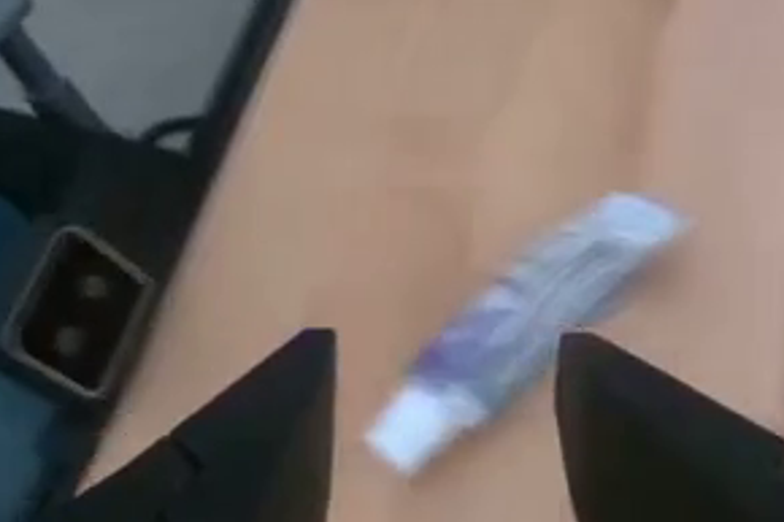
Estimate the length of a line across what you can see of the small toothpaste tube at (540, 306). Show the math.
Actual size ≈ 10.1 cm
Edges: (382, 455), (653, 202)
Apparent size = √((653 - 382)² + (455 - 202)²) = 371 px
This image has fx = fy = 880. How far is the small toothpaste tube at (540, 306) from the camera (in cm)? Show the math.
Depth = focal length · actual size / apparent size = 880 · 10.1 / 371 = 24.0 cm
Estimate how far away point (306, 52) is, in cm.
34.4
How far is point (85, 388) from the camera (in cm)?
26.7
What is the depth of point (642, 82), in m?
0.279
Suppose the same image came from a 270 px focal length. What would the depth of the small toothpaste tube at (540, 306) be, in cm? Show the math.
Depth = focal length · actual size / apparent size = 270 · 10.1 / 371 = 7.4 cm
